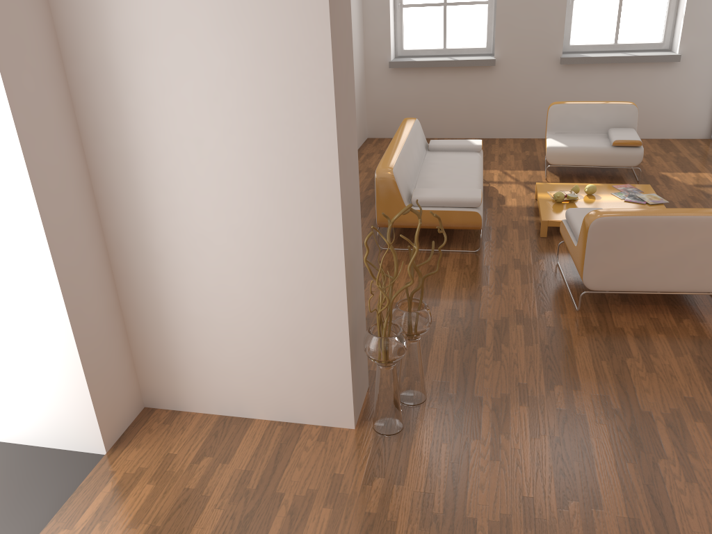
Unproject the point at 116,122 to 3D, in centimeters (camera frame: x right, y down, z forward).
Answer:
(-99, -60, 255)

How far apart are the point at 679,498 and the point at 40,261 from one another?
2754mm

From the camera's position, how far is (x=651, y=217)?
139 inches

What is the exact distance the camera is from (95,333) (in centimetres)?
277

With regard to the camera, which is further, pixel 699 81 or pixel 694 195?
pixel 699 81

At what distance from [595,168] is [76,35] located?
5.61 metres

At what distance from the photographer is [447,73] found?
7882 millimetres

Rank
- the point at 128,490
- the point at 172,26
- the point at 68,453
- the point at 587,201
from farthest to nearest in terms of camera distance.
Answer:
the point at 587,201 → the point at 68,453 → the point at 128,490 → the point at 172,26

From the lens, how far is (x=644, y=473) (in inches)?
103

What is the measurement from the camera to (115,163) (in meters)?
2.63

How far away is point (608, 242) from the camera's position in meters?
3.63

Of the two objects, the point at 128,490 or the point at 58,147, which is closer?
the point at 58,147

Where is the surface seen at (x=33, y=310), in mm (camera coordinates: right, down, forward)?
(-1367, 184, 2616)

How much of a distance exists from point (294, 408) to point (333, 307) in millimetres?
619

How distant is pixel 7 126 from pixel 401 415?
80.2 inches

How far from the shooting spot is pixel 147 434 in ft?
9.85

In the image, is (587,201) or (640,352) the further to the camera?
(587,201)

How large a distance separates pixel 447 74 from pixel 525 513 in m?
6.45

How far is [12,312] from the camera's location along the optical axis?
2.65 metres

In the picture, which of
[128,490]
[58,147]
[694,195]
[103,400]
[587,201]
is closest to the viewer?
[58,147]

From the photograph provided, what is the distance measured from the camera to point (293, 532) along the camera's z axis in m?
2.42

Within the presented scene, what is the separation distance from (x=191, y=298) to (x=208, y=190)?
21.6 inches

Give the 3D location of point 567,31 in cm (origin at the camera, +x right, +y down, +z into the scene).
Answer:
(264, -293, 768)
